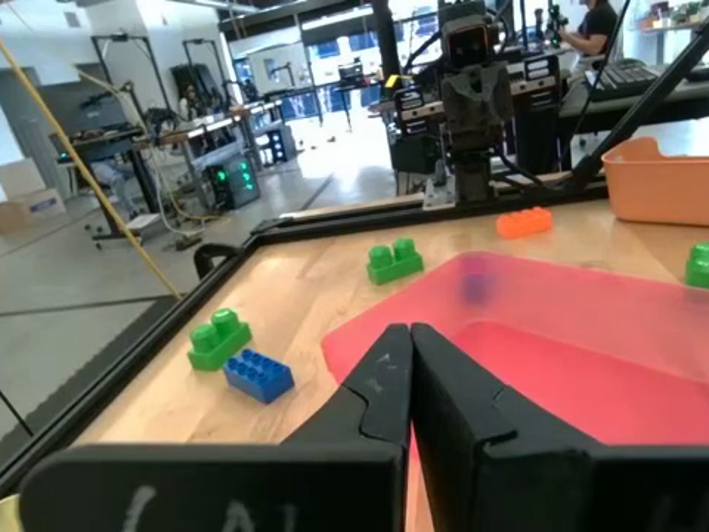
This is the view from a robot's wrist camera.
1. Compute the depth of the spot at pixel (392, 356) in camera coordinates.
8.7 cm.
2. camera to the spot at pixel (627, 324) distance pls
34.5 cm.
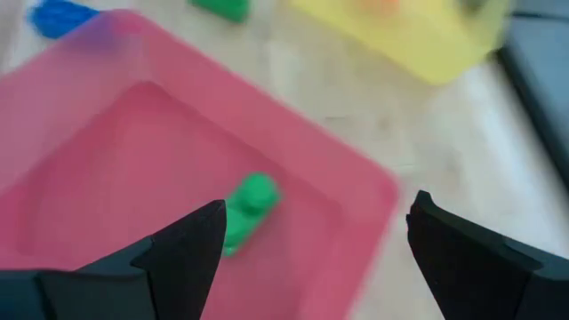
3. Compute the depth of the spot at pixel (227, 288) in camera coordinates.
21.0 cm.
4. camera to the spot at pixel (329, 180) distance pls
24.1 cm.
